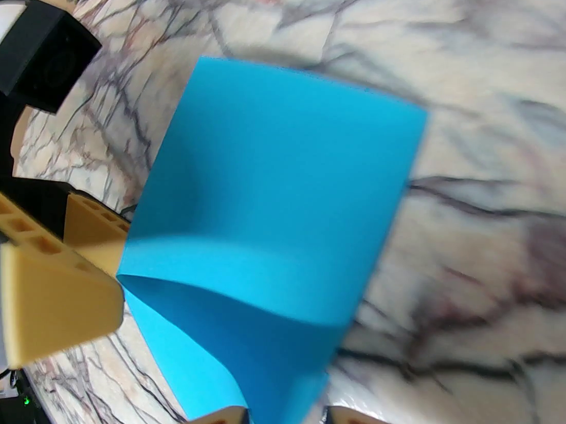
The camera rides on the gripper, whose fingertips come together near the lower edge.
What is the remaining forward travel for the fingers to reach the paper at (276,185)? [centimeters] Answer: 6.7
Gripper needs to face the paper at (276,185). What's the shift across and up/down? [centimeters] Answer: left: 0.7 / up: 4.6
